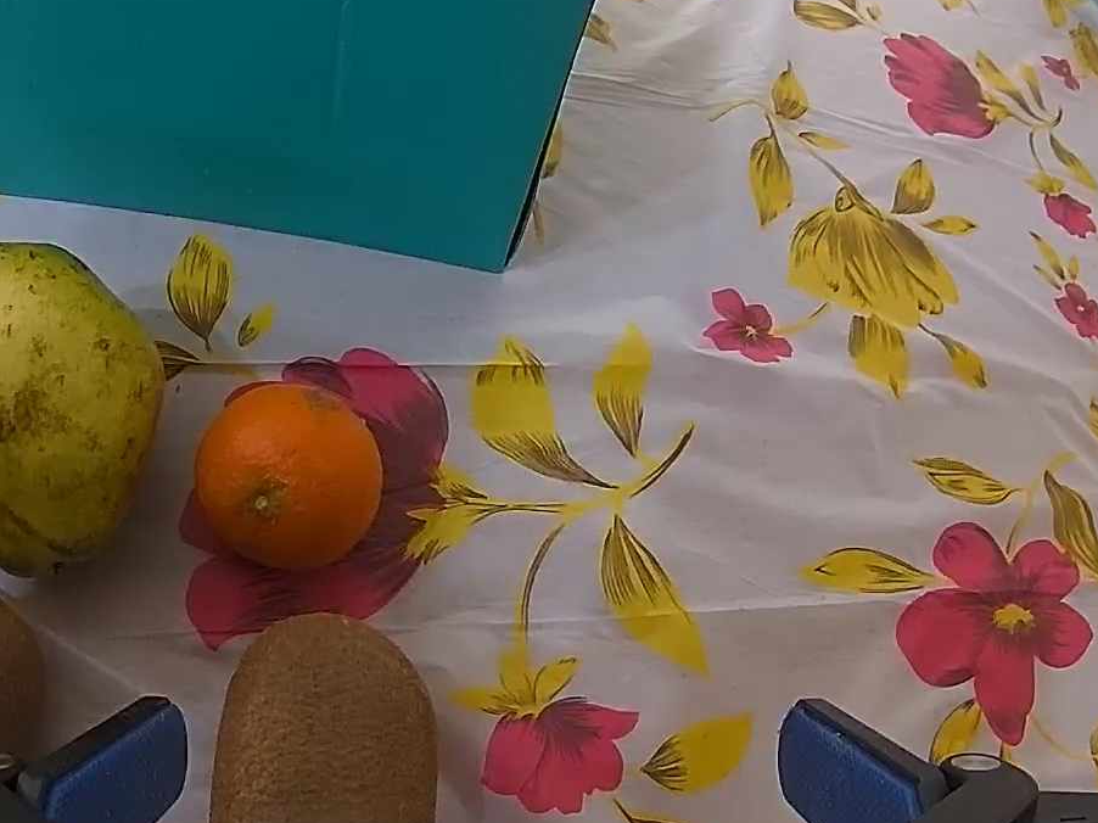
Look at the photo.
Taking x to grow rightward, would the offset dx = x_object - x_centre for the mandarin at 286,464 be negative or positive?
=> Negative.
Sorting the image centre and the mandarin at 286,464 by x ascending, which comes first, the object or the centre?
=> The object.
